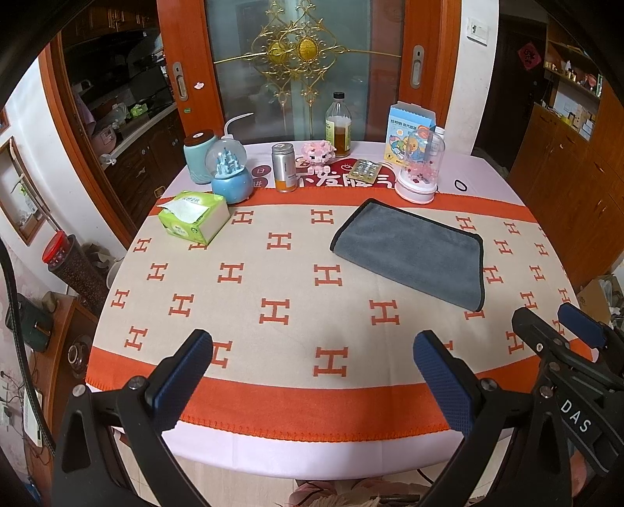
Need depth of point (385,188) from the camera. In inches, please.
22.1 in

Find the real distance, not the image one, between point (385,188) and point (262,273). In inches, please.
14.6 in

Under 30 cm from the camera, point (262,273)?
no

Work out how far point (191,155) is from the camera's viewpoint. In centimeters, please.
53.5 cm

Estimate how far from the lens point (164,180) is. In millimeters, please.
1537 mm

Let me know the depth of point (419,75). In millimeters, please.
544 mm

